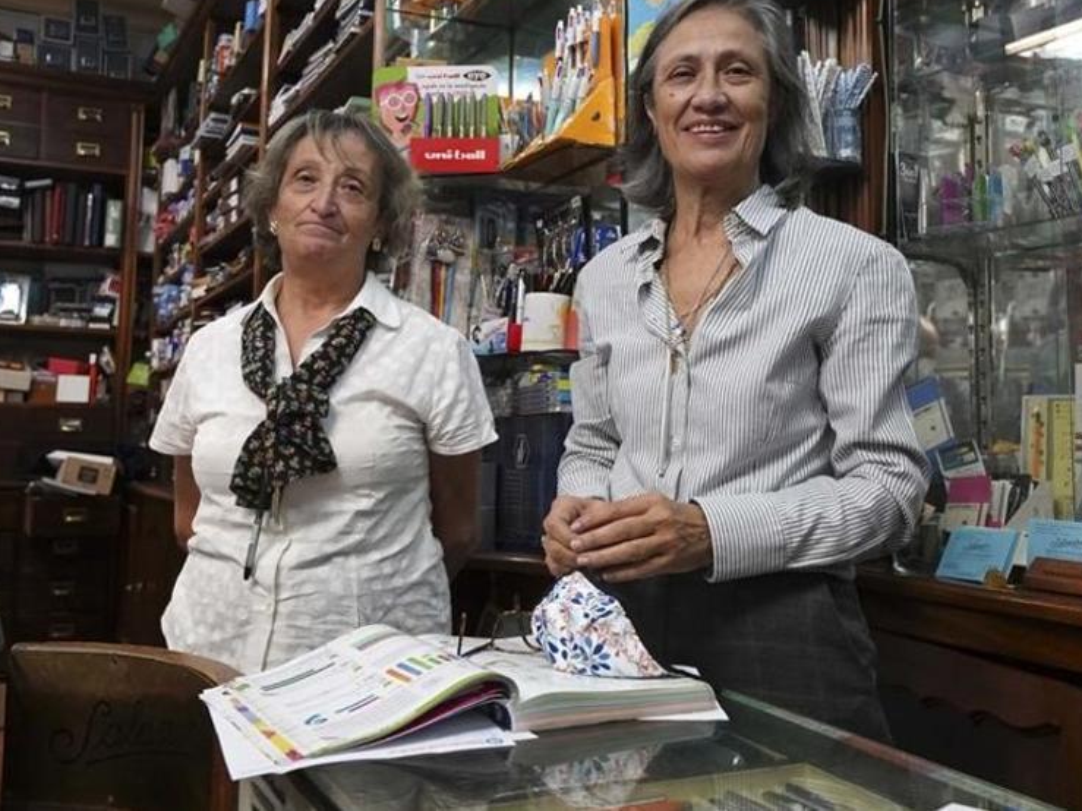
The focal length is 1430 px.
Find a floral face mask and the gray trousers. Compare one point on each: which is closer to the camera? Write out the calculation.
Floral face mask: pixel (590, 633), depth ≈ 124.1 cm
Gray trousers: pixel (769, 638), depth ≈ 145.8 cm
Depths: 124.1 < 145.8
Answer: floral face mask
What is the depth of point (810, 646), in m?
1.452
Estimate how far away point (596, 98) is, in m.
2.404
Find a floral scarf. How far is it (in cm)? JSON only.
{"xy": [289, 407], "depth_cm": 182.6}
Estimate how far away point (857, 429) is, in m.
1.476
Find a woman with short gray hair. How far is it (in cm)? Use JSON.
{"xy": [737, 382], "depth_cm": 151.0}
